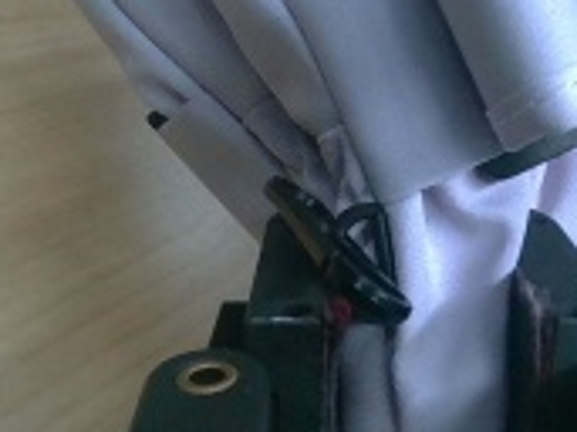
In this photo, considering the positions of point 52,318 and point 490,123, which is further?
point 52,318

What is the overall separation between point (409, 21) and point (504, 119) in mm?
16

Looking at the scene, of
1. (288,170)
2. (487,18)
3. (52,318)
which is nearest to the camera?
(487,18)

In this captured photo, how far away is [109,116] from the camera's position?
23.7 centimetres

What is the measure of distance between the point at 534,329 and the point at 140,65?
0.200 feet

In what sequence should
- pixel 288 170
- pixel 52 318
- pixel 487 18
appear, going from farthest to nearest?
pixel 52 318
pixel 288 170
pixel 487 18

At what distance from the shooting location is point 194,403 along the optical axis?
0.220 feet

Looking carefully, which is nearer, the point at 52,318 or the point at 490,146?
the point at 490,146

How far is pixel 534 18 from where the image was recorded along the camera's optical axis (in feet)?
0.225

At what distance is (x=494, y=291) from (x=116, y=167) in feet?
0.535

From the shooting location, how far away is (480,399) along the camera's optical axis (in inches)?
3.32

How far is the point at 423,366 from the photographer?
0.273ft

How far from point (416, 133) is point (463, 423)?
0.112ft

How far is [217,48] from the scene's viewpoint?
3.82 inches

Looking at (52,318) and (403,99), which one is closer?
(403,99)

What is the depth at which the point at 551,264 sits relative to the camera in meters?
0.085

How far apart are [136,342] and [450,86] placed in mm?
144

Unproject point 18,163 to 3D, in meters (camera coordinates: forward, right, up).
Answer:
(0.218, -0.078, 0.015)

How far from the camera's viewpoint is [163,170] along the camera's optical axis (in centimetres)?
23.3

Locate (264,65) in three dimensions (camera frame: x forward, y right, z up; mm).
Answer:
(90, -3, 18)

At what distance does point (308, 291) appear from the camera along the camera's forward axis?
0.082 meters

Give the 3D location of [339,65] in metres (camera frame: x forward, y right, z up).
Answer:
(0.081, 0.006, 0.016)

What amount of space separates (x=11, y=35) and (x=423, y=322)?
0.201 m
